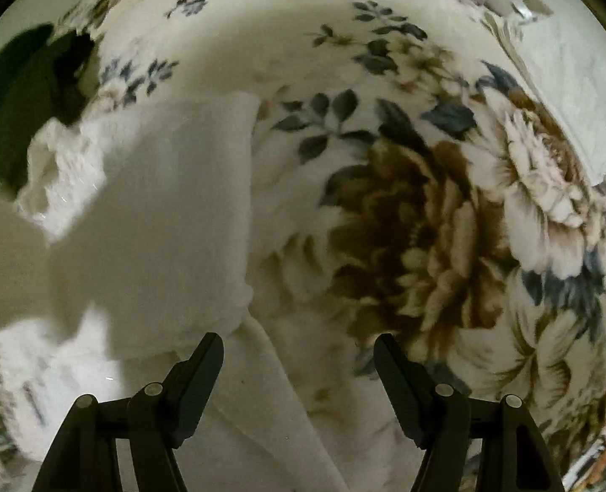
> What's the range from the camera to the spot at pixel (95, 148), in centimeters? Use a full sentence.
In camera coordinates, the spot at pixel (95, 148) has a depth of 16.3 cm.
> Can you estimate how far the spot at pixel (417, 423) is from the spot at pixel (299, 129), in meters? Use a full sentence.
Measured in 3D, the distance from the spot at pixel (299, 129) to the spot at pixel (417, 423) is 0.192 m.
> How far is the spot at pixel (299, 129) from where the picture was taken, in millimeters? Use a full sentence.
The z-distance from the camera to the spot at pixel (299, 129) is 183 mm.
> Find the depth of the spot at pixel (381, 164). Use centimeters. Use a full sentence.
The spot at pixel (381, 164) has a depth from the camera of 17.4 cm.
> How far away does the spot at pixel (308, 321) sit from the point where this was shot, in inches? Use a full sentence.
The camera is separated from the spot at pixel (308, 321) by 6.4 in.
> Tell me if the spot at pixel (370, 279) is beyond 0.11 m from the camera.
yes
